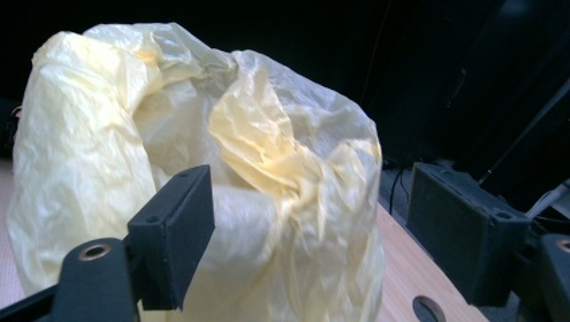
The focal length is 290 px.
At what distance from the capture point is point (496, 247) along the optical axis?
66 millimetres

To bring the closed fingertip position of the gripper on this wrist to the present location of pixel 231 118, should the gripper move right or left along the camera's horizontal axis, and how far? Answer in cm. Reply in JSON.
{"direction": "left", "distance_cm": 4.4}

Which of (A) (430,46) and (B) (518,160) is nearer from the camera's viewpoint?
(A) (430,46)

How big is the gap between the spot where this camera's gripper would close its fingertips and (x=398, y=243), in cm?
45.5

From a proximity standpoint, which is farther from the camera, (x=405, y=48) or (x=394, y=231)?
(x=405, y=48)

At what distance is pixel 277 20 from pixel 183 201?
1300 mm

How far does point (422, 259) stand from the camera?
49.0cm

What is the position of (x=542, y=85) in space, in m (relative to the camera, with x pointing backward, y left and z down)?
(-1.542, -1.376, -0.410)

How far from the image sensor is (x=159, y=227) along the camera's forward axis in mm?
64

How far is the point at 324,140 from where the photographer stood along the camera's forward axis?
235mm

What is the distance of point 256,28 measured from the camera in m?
1.194

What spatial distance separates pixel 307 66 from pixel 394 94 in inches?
19.22

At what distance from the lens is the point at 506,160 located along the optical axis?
175.3 cm

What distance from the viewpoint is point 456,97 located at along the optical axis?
1504 mm

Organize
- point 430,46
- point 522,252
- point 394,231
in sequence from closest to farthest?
point 522,252 < point 394,231 < point 430,46

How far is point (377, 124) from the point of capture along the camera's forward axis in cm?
166.2

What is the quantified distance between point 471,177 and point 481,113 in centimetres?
45.9

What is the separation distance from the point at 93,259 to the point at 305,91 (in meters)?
0.228

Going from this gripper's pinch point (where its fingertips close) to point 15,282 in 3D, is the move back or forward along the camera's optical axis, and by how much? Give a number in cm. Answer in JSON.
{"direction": "forward", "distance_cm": 20.6}

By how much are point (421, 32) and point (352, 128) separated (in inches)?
53.13

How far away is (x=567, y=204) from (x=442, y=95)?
0.819 meters

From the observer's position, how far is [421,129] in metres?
1.585

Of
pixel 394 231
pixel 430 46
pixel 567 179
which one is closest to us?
pixel 394 231

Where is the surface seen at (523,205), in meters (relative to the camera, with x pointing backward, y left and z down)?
(-1.718, -1.424, 0.261)

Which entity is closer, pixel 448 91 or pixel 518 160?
pixel 448 91

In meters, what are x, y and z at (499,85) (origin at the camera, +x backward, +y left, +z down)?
(-1.629, -1.214, -0.434)

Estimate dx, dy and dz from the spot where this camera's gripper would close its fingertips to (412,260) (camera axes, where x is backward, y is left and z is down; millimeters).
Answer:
(-368, -203, 156)
